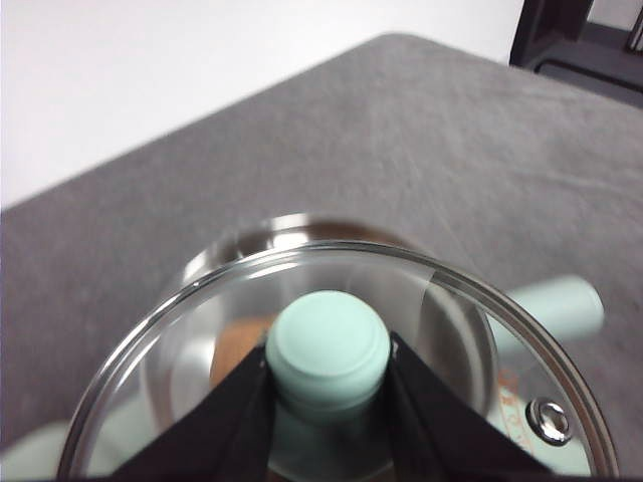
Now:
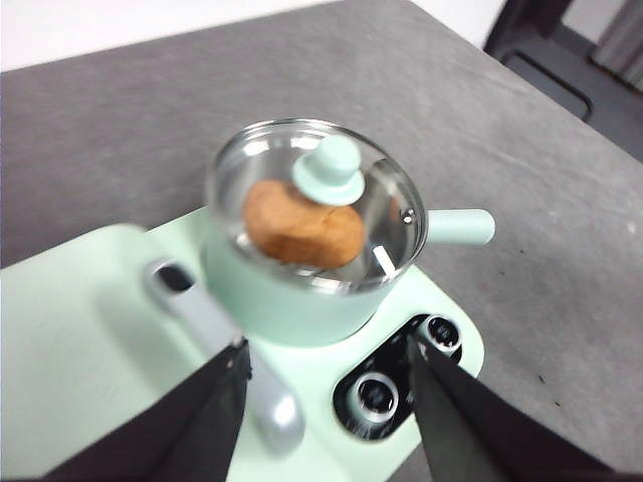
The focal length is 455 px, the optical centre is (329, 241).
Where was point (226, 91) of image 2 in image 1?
[222, 184]
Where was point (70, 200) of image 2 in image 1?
[40, 364]
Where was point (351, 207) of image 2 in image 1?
hidden
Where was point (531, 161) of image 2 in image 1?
[610, 178]
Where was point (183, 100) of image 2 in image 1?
[174, 207]
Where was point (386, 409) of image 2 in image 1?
out of view
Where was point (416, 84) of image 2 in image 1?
[442, 122]
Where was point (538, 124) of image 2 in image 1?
[603, 131]
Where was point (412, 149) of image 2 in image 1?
[453, 199]
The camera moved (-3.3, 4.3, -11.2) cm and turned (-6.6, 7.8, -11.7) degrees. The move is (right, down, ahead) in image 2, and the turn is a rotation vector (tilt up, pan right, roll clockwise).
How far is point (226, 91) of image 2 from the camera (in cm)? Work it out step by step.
Same point in image 1: (222, 184)
Lens distortion: small
With the camera's turn undone = (222, 184) rotated by (6.6, -7.8, 11.7) degrees = (171, 98)
Disparity in x = 171 - 226 = -55 px
Pixels from centre = 171 - 329 = -158 px
Depth = (focal length · move right - pixels from centre · move ahead) / disparity = (455 · (-3.3) - (-158) · (-11.2)) / (-55) = (-1501.5 - 1769.6) / (-55) = -3271.1 / (-55) = 59.5 cm
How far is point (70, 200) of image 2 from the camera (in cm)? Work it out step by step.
Same point in image 1: (40, 364)
Lens distortion: small
With the camera's turn undone = (40, 364) rotated by (6.6, -7.8, 11.7) degrees = (-65, 247)
Disparity in x = -65 - 70 = -135 px
Pixels from centre = -65 - 329 = -394 px
Depth = (focal length · move right - pixels from centre · move ahead) / disparity = (455 · (-3.3) - (-394) · (-11.2)) / (-135) = (-1501.5 - 4412.8) / (-135) = -5914.3 / (-135) = 43.8 cm
